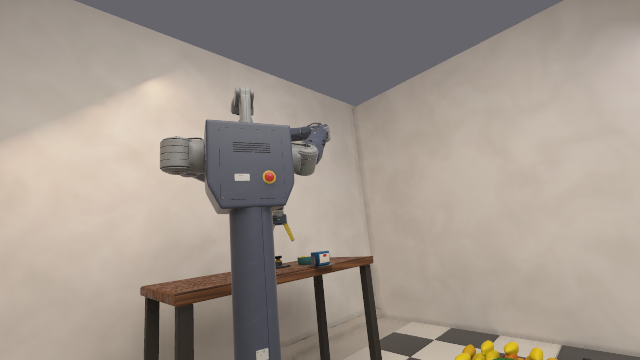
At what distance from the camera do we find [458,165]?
2.68 meters

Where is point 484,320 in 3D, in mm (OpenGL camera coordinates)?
(1415, -1209, -2439)

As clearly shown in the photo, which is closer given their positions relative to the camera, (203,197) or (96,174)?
(96,174)

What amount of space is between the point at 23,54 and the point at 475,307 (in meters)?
3.68

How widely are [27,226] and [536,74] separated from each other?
139.62 inches

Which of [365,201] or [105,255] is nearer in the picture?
[105,255]

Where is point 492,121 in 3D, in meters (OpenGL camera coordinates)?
(1.519, 0.515, -2.496)

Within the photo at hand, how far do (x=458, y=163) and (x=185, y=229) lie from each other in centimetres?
241.6

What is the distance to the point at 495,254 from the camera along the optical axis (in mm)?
2412

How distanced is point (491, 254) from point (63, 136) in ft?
10.50

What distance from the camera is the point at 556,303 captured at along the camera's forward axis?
2.10 meters

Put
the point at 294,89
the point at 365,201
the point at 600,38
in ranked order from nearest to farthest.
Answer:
the point at 600,38 → the point at 294,89 → the point at 365,201

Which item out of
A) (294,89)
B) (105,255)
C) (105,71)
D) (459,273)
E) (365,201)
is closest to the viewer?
(105,255)

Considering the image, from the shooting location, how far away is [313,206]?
9.471 feet

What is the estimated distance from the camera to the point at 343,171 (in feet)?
10.91

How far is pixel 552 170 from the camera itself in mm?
2172

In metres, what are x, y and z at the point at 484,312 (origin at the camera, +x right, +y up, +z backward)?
(1.418, -1.142, -2.443)

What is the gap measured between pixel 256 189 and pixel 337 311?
227.0cm

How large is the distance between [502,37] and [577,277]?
2013 mm

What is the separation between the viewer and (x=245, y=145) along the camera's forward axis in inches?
38.89

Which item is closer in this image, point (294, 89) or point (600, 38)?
point (600, 38)

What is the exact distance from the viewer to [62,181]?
1.62 m

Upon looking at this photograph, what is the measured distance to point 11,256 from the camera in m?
1.42
